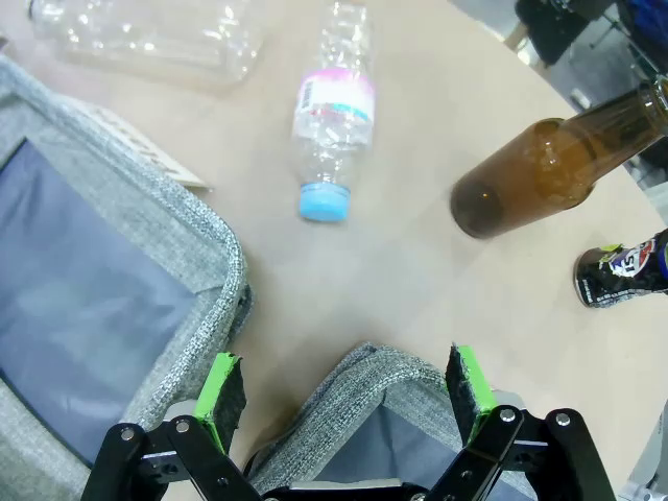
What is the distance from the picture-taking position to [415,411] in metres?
0.250

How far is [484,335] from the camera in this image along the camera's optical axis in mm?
280

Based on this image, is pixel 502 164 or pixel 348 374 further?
pixel 502 164

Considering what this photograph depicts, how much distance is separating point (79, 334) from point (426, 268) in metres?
0.264

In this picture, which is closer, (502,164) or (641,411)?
(502,164)

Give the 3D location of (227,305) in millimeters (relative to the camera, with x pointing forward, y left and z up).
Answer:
(161, 47, -20)

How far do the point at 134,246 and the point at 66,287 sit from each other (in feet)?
0.213

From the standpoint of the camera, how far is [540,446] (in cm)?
8.6

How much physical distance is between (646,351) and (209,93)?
1.648ft

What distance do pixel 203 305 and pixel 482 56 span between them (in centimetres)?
33.3

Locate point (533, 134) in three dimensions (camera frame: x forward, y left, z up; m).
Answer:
(0.189, -0.114, 0.072)

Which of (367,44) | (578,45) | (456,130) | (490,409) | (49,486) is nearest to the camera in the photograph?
(490,409)

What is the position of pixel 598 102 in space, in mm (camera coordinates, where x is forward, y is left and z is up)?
(1385, -1256, 743)

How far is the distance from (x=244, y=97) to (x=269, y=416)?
0.240 meters

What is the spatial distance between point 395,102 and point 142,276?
0.237 m

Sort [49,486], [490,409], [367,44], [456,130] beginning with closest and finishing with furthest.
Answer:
1. [490,409]
2. [49,486]
3. [367,44]
4. [456,130]

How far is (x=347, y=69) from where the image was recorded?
23.9 cm

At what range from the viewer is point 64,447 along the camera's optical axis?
203mm

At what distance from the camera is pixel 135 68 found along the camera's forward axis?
10.40 inches

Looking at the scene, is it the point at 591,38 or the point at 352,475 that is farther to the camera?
the point at 591,38

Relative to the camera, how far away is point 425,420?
25.1 centimetres

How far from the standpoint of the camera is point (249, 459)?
0.792 ft

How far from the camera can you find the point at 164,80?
0.875 ft
